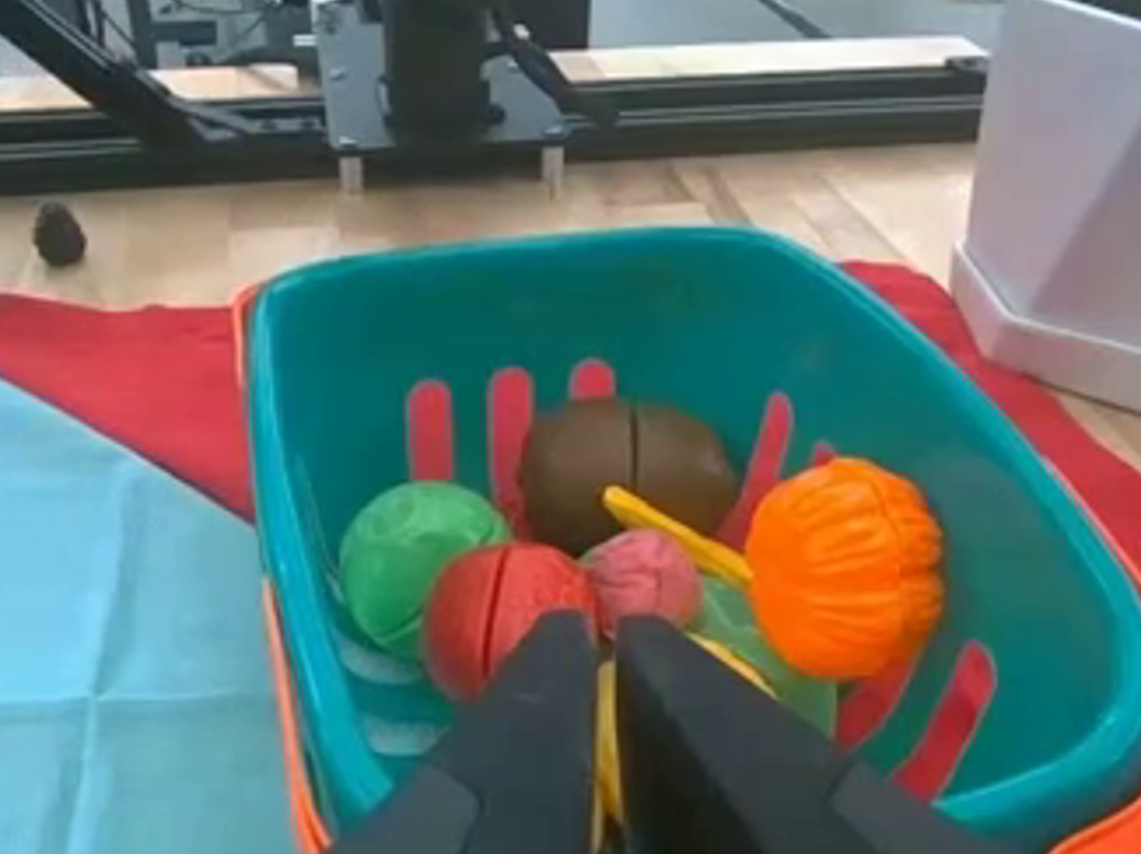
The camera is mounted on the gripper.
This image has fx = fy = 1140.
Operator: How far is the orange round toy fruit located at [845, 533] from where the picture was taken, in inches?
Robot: It's about 10.3 inches away.
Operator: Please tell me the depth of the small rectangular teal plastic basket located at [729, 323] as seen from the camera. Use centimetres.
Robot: Roughly 34.9 centimetres from the viewpoint.
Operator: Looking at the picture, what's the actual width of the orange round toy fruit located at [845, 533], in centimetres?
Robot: I'd estimate 4.1 centimetres.
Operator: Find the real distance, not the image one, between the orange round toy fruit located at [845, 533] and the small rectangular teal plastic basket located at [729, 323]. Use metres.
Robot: 0.108 metres
